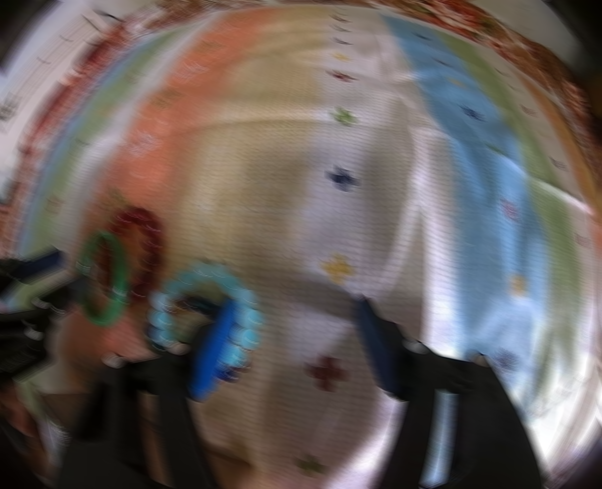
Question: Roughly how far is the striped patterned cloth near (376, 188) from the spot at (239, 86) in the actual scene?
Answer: 16.6 cm.

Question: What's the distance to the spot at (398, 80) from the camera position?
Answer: 17.3 cm.

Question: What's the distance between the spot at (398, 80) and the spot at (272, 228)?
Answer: 19.9 cm.

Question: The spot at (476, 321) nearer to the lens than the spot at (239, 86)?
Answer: Yes.

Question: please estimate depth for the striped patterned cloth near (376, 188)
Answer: 13.7 cm.

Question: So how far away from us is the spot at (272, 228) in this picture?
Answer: 13.4 cm.

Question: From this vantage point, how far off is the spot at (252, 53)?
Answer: 20.3 cm.

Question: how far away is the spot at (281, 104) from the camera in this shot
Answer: 16.4 cm.

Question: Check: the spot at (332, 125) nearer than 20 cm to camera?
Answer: Yes.

